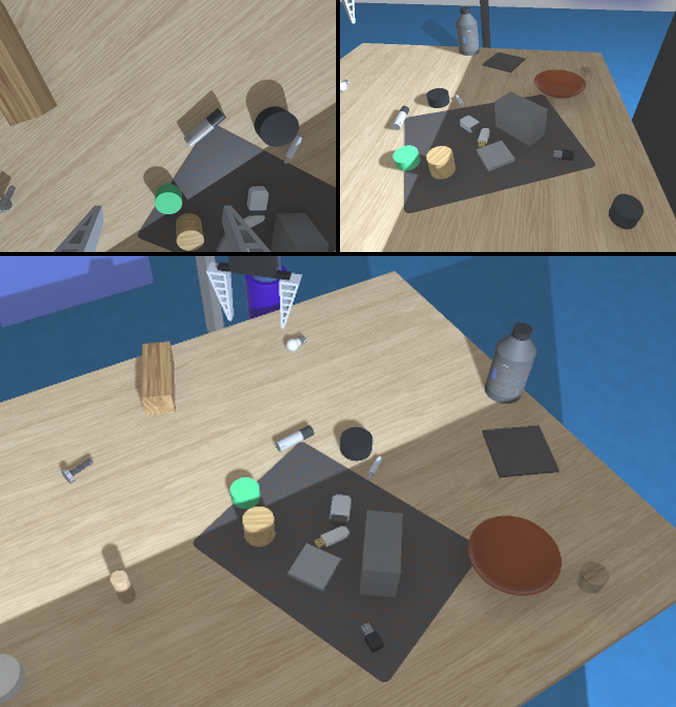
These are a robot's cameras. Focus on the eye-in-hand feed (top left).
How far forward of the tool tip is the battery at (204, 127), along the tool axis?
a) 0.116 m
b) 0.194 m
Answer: b) 0.194 m
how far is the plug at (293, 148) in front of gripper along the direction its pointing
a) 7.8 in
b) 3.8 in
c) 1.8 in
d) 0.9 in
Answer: a) 7.8 in
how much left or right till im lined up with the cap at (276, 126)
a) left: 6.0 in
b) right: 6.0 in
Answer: b) right: 6.0 in
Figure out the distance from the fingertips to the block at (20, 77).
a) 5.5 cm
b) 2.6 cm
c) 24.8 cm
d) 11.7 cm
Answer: c) 24.8 cm
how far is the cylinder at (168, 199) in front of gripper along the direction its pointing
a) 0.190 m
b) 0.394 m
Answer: a) 0.190 m
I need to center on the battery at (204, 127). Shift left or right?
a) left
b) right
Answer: b) right
